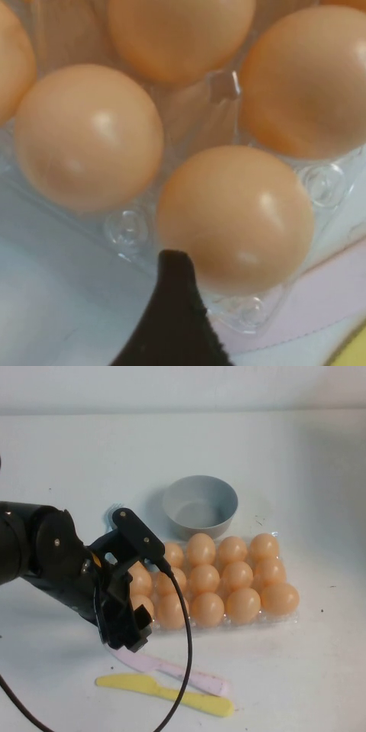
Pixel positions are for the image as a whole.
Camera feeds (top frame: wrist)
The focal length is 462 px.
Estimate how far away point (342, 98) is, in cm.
12.2
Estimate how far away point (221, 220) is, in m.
0.120
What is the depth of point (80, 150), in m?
0.125
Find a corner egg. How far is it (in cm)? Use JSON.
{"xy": [235, 217], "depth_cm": 11.9}
